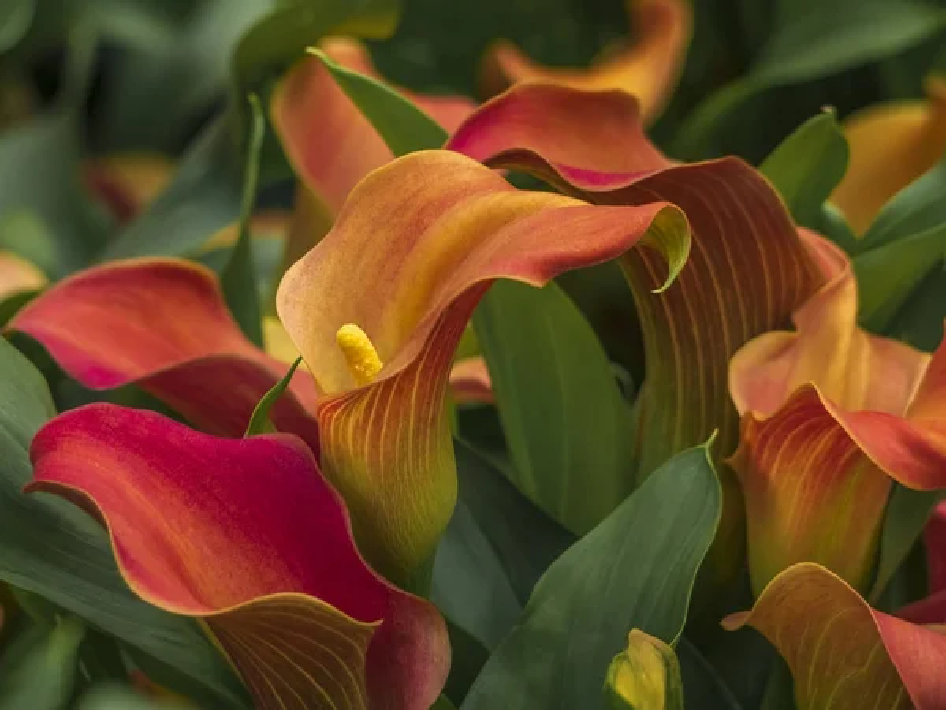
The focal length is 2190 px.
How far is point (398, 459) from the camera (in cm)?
41.2
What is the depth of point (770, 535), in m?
0.444
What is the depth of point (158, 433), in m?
0.403
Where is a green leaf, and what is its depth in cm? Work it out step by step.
Position in the image: (555, 404)
Edges: (514, 284), (599, 521)
Size in pixels = √((599 - 514)² + (521 - 284)²) = 252 px
True size ≈ 5.6 cm
Distance = focal length × true size / size in pixels = 2190 × 5.6 / 252 = 48.7 cm
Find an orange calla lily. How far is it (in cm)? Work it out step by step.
Position in the image: (831, 433)
Edges: (809, 559), (844, 256)
Size in pixels = √((844 - 809)² + (559 - 256)²) = 305 px
True size ≈ 6.1 cm
Distance = focal length × true size / size in pixels = 2190 × 6.1 / 305 = 43.8 cm
